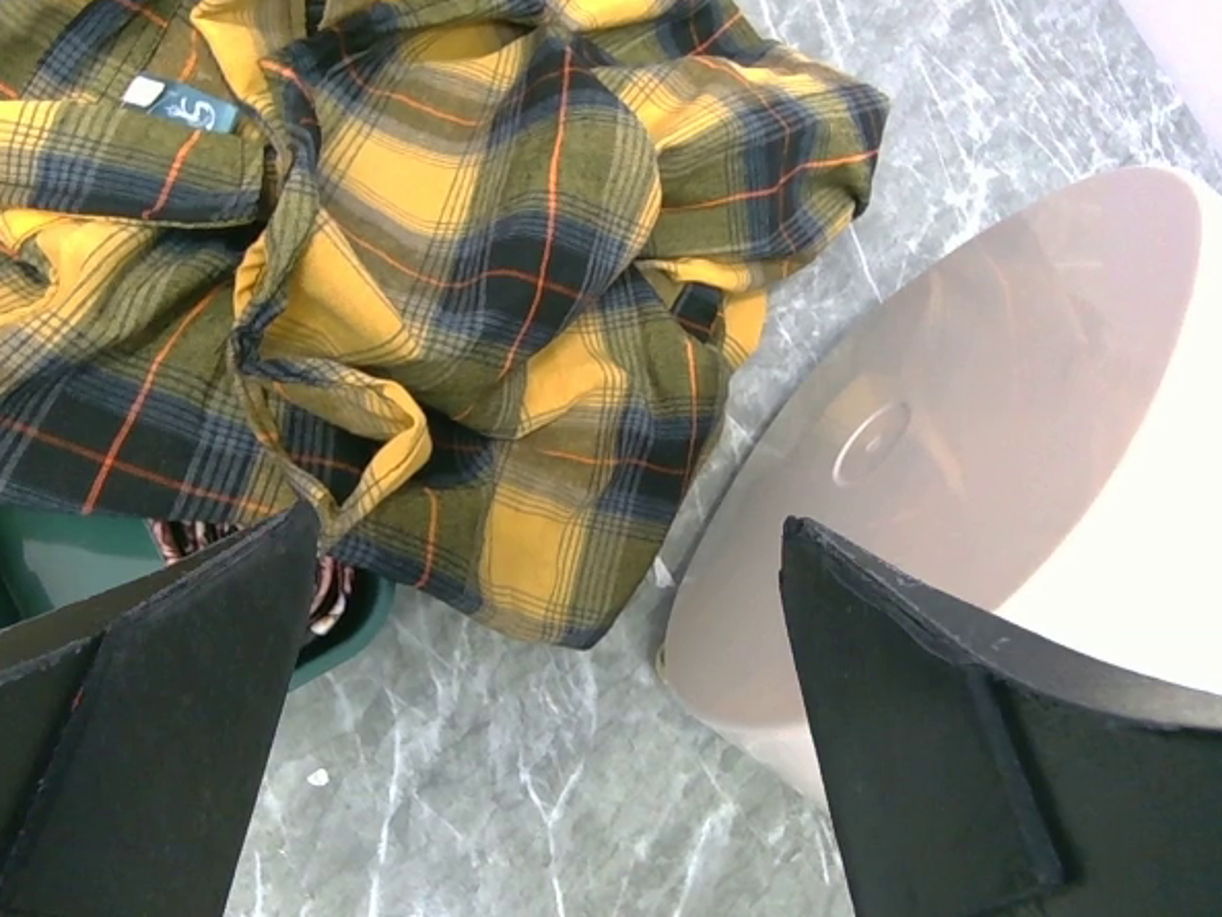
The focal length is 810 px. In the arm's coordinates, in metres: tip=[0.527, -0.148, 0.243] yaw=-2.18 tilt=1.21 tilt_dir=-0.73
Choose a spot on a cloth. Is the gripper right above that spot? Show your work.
Cloth: at (446, 301)
Where the gripper would land: (432, 606)
Error right in the image ≈ -0.008 m
Error up in the image ≈ 0.098 m
Image right, in the arm's axes = (cos(yaw), sin(yaw)) = (cos(-2.18), sin(-2.18)) = (-0.572, -0.820)
Image up, in the arm's axes = (-sin(yaw), cos(yaw)) = (0.820, -0.572)
Move = error right × image right + error up × image up = -0.008 × (-0.572, -0.820) + 0.098 × (0.820, -0.572) = (0.085, -0.049) m
New position = tip + move = (0.527, -0.148) + (0.085, -0.049) = (0.612, -0.197) m
Distance to move = √(0.085² + (-0.049)²) = 0.098 m
Lined up (within 0.02 m)? 0.098 ≥ 0.02, so no
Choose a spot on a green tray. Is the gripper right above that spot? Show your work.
Green tray: at (7, 563)
Where the gripper would land: (432, 606)
Error right in the image ≈ -0.155 m
Error up in the image ≈ 0.014 m
Image right, in the arm's axes = (cos(yaw), sin(yaw)) = (cos(-2.18), sin(-2.18)) = (-0.572, -0.820)
Image up, in the arm's axes = (-sin(yaw), cos(yaw)) = (0.820, -0.572)
Move = error right × image right + error up × image up = -0.155 × (-0.572, -0.820) + 0.014 × (0.820, -0.572) = (0.100, 0.119) m
New position = tip + move = (0.527, -0.148) + (0.100, 0.119) = (0.627, -0.029) m
Distance to move = √(0.100² + 0.119²) = 0.155 m
Lined up (within 0.02 m)? 0.155 ≥ 0.02, so no
